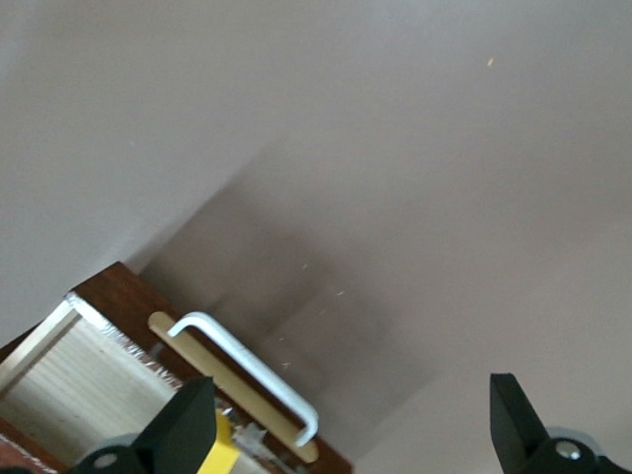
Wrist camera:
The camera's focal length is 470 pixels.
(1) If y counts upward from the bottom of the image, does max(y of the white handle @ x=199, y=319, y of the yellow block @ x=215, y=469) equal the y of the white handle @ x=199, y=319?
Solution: Yes
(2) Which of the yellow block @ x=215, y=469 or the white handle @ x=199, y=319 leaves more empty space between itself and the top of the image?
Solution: The yellow block
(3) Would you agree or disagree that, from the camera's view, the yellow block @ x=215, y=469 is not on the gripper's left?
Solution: Disagree
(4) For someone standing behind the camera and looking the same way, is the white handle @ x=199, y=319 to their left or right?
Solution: Left
